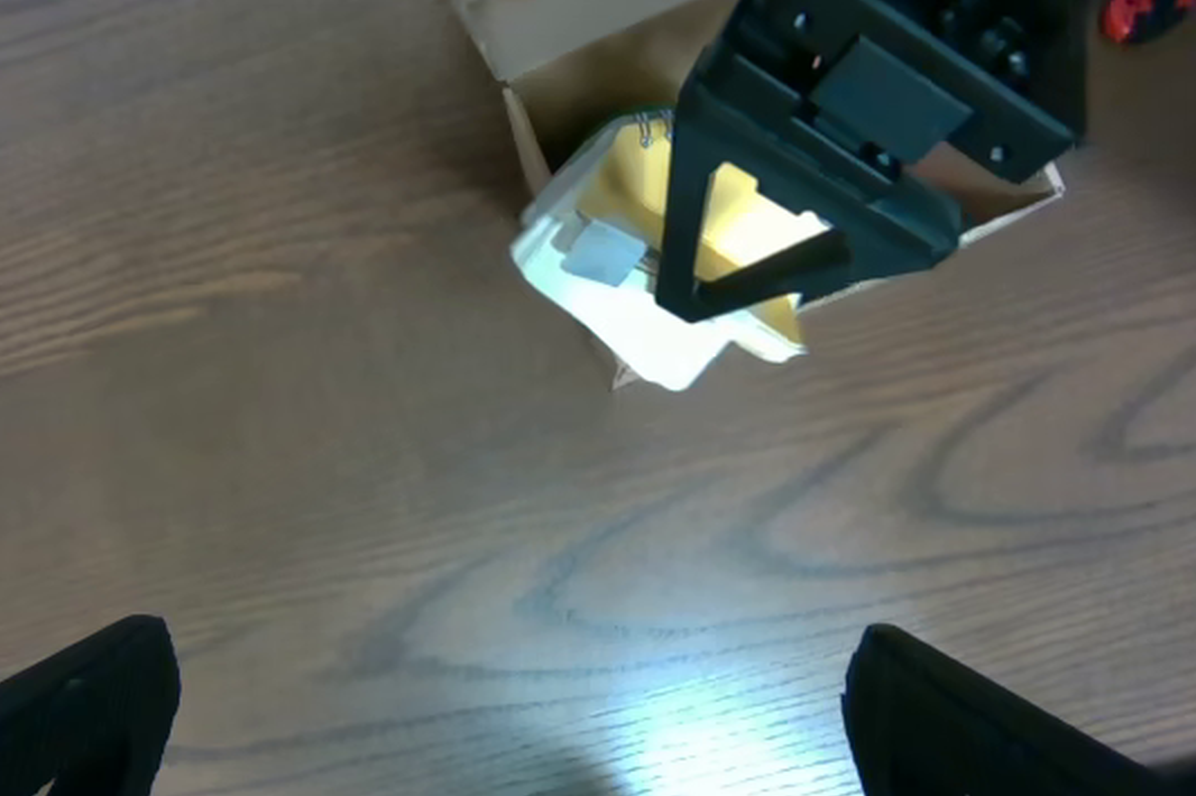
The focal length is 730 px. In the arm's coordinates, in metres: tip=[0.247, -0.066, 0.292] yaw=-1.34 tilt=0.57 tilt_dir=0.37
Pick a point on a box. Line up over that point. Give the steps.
Box: pixel (586, 54)
Spot straight below the gripper: (552, 524)
Error right in the picture: about 0.017 m
Error up in the picture: about 0.212 m
Picture right, in the arm's axes = (cos(yaw), sin(yaw)) = (cos(-1.34), sin(-1.34)) = (0.229, -0.973)
Picture up, in the arm's axes = (-sin(yaw), cos(yaw)) = (0.973, 0.229)
Move = error right * picture right + error up * picture up = 0.017 * (0.229, -0.973) + 0.212 * (0.973, 0.229) = (0.210, 0.032) m
Target = tip + move = (0.247, -0.066) + (0.210, 0.032) = (0.457, -0.034) m
Distance to move = sqrt(0.210^2 + 0.032^2) = 0.212 m
Lined up before the move (within 0.02 m)? 0.212 >= 0.02, so no
